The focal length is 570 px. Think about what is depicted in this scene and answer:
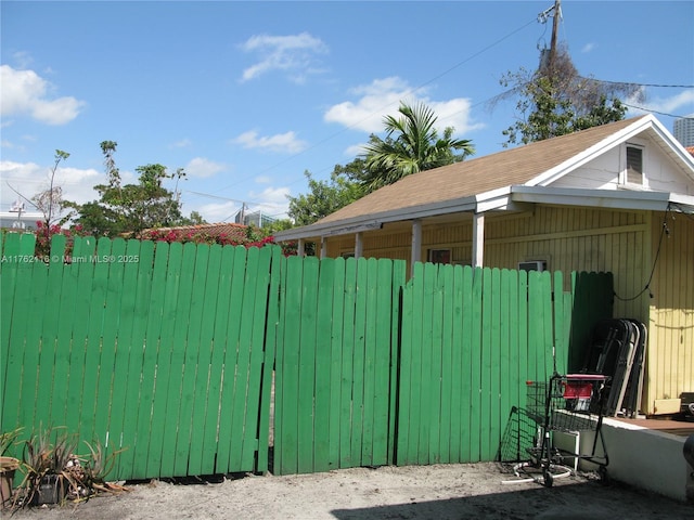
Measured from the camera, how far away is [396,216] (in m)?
10.1

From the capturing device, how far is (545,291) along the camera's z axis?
6.64 metres

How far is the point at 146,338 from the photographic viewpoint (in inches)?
191

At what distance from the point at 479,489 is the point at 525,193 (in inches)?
165

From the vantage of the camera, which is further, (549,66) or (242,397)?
(549,66)

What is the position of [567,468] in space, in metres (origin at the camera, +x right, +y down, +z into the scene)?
(2.34, 2.22, 6.06)

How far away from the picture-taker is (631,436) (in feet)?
18.8

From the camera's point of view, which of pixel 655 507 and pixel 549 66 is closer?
pixel 655 507

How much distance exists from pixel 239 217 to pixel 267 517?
4743 centimetres

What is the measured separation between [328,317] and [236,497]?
177cm

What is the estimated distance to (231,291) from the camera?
5.16 m

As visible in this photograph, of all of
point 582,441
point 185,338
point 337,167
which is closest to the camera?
point 185,338

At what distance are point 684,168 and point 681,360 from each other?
22.5 ft

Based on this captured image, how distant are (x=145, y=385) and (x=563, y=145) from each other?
9605 mm

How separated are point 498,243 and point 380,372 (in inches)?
193

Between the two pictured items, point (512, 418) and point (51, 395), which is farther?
point (512, 418)

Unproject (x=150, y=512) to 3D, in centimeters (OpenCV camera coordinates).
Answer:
(-147, 190, 428)

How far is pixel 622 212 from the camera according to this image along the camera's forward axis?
730 cm

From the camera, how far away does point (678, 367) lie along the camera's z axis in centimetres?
701

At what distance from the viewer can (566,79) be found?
80.6 feet

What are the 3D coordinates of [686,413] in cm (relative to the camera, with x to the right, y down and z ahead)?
(413, 186, 694)

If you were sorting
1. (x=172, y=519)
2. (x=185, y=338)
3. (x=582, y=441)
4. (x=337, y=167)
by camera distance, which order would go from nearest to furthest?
(x=172, y=519), (x=185, y=338), (x=582, y=441), (x=337, y=167)

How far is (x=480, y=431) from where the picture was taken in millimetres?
6215
